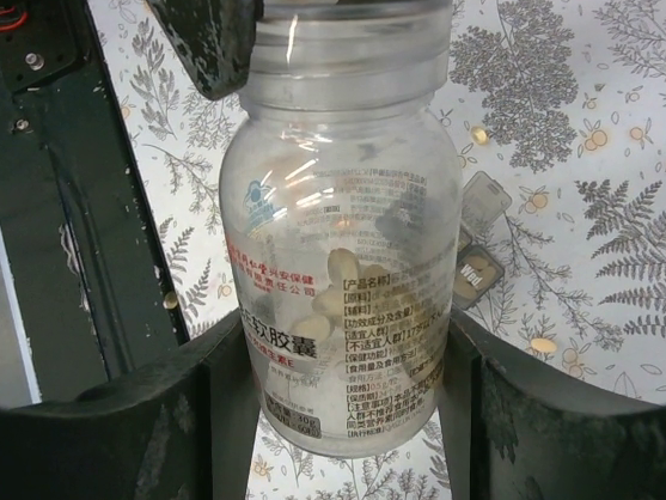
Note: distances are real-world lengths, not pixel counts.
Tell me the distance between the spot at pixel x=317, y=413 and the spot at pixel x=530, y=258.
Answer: 25.3 cm.
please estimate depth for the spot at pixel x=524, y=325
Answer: 30.7 cm.
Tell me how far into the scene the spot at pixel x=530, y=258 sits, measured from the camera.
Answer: 31.2 cm.
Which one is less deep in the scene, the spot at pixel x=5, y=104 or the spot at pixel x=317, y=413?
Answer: The spot at pixel x=317, y=413.
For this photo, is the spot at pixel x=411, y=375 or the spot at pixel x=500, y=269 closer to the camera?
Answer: The spot at pixel x=411, y=375.
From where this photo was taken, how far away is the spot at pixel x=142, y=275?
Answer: 36.5 cm.
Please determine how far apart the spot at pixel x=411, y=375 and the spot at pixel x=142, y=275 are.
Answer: 31.0 cm.
